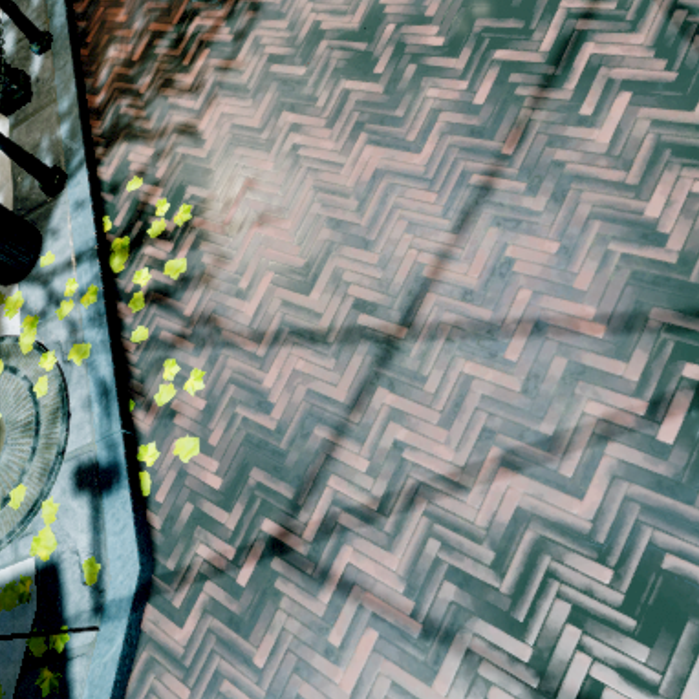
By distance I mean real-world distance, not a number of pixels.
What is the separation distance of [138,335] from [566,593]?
3.41m

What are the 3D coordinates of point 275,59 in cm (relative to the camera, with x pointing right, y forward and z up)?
(-64, 502, 243)

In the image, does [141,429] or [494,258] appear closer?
[494,258]

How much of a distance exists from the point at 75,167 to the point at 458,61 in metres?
3.41

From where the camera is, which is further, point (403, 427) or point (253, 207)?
point (253, 207)

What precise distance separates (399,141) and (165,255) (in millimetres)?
2023

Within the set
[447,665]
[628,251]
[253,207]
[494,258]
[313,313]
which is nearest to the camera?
[447,665]

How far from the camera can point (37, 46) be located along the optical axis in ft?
19.9

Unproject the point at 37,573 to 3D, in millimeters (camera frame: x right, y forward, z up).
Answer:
(-2214, 3897, -1590)

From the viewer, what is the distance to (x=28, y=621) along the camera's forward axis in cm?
379

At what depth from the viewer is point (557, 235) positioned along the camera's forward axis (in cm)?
364

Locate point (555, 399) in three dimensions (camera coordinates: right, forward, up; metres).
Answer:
(1.11, 3.31, -0.28)

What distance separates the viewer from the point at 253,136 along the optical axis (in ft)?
15.8

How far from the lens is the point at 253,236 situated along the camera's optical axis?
4.45m

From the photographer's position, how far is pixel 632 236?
3489 millimetres

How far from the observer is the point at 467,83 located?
167 inches

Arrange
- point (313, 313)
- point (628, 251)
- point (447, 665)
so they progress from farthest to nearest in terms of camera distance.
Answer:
point (313, 313)
point (628, 251)
point (447, 665)

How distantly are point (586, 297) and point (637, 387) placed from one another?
58 cm

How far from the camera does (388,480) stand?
3.45 m

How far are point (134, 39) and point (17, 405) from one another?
3.84 metres

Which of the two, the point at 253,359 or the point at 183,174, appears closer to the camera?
the point at 253,359

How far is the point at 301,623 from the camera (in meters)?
3.33

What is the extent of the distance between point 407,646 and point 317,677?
55 centimetres
